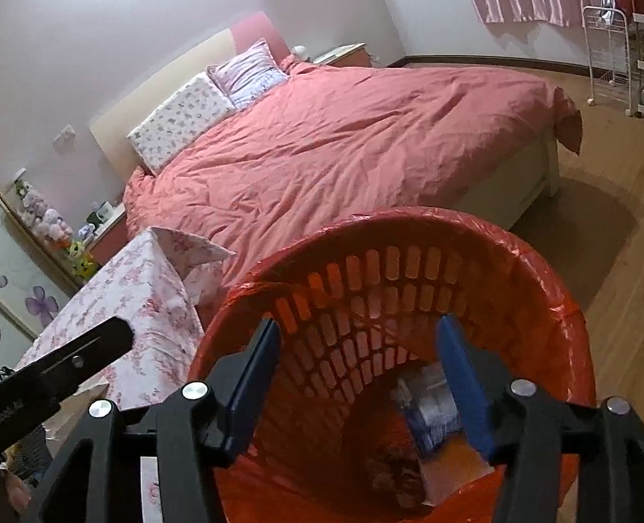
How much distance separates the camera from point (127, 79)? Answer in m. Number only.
1.782
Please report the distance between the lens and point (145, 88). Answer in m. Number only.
1.825
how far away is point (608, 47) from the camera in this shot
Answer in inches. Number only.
43.6
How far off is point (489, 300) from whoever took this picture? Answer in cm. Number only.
24.5
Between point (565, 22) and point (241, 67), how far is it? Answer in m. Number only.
2.075
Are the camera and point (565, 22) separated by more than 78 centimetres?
yep
